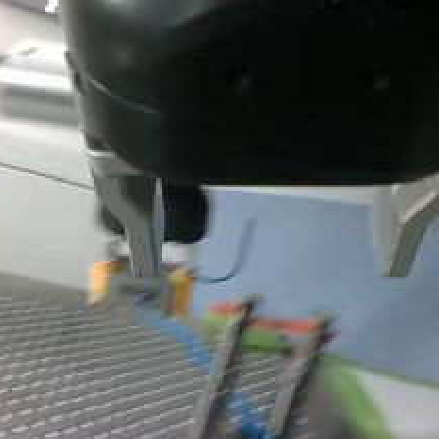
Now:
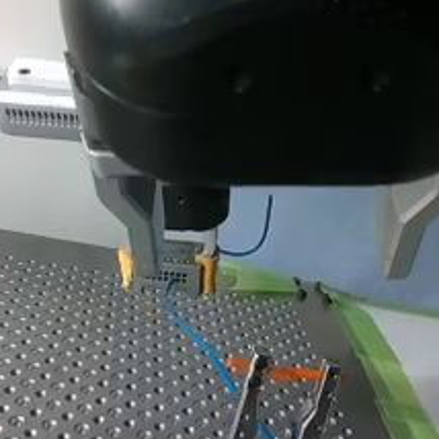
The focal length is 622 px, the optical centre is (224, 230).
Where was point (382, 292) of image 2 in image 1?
[373, 358]
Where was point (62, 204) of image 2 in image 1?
[50, 262]
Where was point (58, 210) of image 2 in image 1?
[45, 268]
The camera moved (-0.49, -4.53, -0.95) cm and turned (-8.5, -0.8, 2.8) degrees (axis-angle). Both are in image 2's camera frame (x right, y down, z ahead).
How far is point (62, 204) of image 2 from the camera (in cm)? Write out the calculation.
Same point in image 1: (50, 262)
Lens distortion: small
Corrected for the turn = (50, 262) rotated by (8.5, 0.8, -2.8) degrees = (58, 178)
Parallax in y = 178 - 204 = -26 px
Pixels from centre = 178 - 230 = -52 px
Depth = (focal length × move down - pixels from centre × move ahead) / parallax = (622 × (-4.53) - (-52) × (-0.95)) / (-26) = (-2817.66 - 49.4) / (-26) = -2867.06 / (-26) = 110.3 cm
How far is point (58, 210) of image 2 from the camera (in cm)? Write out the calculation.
Same point in image 1: (45, 268)
Lens distortion: small
Corrected for the turn = (45, 268) rotated by (8.5, 0.8, -2.8) degrees = (54, 184)
Parallax in y = 184 - 210 = -26 px
Pixels from centre = 184 - 230 = -46 px
Depth = (focal length × move down - pixels from centre × move ahead) / parallax = (622 × (-4.53) - (-46) × (-0.95)) / (-26) = (-2817.66 - 43.7) / (-26) = -2861.36 / (-26) = 110.1 cm
